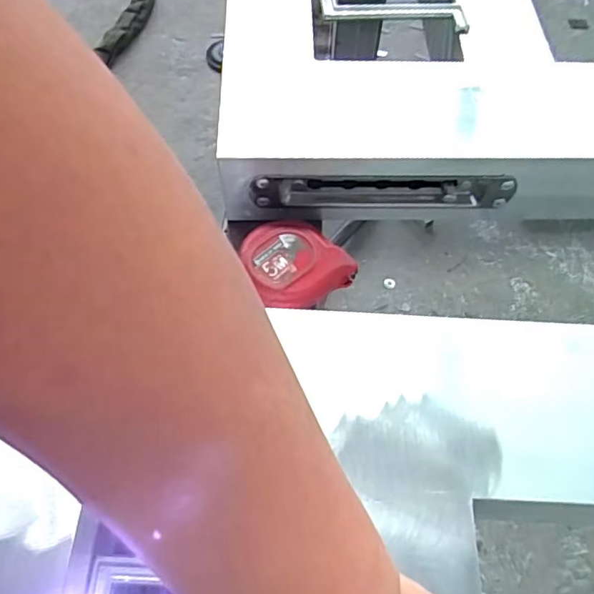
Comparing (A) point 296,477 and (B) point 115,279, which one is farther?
(A) point 296,477

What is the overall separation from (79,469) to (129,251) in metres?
0.057

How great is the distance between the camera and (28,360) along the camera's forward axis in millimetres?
121

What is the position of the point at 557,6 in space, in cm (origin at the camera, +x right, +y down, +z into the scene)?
(64.5, -71.9, 134.4)

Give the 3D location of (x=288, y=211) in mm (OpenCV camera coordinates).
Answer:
(-7, -67, 423)

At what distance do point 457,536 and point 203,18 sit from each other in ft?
4.203

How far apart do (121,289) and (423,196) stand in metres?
0.339

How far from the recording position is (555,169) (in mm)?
390

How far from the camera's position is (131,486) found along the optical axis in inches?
5.46

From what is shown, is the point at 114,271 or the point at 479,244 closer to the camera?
the point at 114,271

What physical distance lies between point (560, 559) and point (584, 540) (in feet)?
0.158

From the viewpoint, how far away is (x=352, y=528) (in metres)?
0.169

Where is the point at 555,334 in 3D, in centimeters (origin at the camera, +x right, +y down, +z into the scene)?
(15.0, 2.2, 31.3)

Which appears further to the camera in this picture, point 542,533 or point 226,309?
point 542,533

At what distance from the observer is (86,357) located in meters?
0.124

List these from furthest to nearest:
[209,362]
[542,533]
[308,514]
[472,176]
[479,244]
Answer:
1. [479,244]
2. [542,533]
3. [472,176]
4. [308,514]
5. [209,362]

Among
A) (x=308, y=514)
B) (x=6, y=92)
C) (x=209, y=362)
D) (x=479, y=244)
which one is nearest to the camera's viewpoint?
(x=6, y=92)

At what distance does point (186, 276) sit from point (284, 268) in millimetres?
241

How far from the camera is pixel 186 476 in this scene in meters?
0.139

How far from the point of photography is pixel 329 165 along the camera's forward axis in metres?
0.382

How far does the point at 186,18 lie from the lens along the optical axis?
4.148ft

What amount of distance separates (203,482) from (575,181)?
1.223 feet

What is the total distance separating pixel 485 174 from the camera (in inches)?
15.48
